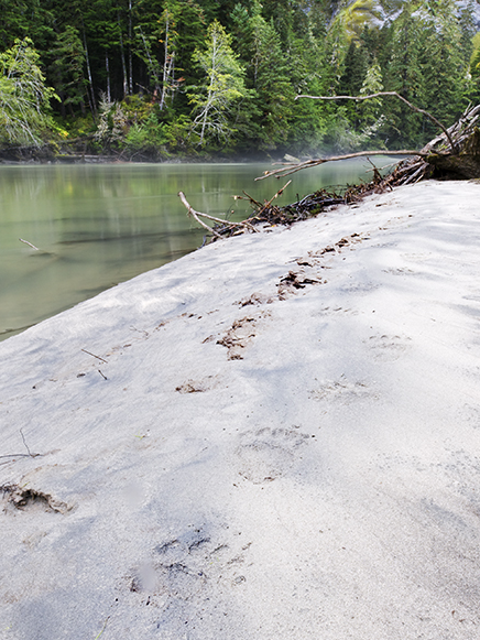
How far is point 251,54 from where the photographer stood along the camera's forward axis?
41670 millimetres

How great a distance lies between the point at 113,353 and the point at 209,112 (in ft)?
114

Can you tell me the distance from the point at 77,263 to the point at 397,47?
54395mm

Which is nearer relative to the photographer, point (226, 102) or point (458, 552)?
point (458, 552)

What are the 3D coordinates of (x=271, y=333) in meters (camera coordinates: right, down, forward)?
(0.13, 0.07, 2.39)

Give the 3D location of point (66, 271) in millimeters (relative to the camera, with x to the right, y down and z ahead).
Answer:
(-2067, -509, 7100)

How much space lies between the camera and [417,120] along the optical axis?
49.4m

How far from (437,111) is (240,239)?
1970 inches

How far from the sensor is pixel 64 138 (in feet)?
110

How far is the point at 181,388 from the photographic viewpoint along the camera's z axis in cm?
204

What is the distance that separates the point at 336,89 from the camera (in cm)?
5079

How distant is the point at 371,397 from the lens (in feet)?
5.46

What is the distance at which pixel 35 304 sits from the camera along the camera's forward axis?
5.68 meters

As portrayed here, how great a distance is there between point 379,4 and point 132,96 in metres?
55.6

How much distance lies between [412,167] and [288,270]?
5.24m

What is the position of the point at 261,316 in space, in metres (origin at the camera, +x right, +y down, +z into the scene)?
(0.10, 0.01, 2.68)

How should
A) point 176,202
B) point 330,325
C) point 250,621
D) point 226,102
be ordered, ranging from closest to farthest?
point 250,621
point 330,325
point 176,202
point 226,102

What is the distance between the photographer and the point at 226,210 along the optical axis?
12.7 metres

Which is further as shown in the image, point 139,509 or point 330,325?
point 330,325

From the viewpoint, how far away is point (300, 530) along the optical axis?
1147 millimetres

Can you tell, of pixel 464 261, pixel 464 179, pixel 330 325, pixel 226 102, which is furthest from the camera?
pixel 226 102

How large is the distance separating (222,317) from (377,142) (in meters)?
48.4

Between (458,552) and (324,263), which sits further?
(324,263)
